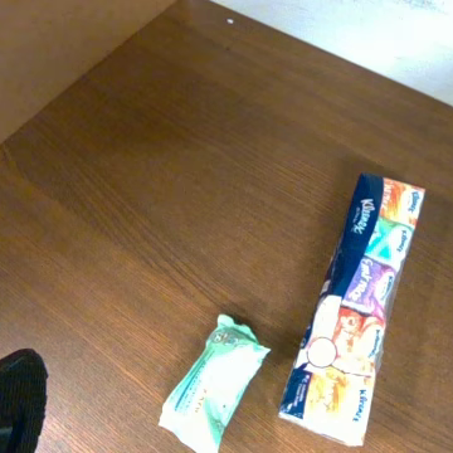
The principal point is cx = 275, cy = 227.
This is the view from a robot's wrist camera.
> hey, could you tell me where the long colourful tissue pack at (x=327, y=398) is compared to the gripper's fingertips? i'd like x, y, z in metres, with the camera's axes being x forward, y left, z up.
(0.254, -0.047, -0.112)
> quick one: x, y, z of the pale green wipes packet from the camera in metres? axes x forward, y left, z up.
(0.371, 0.066, -0.160)
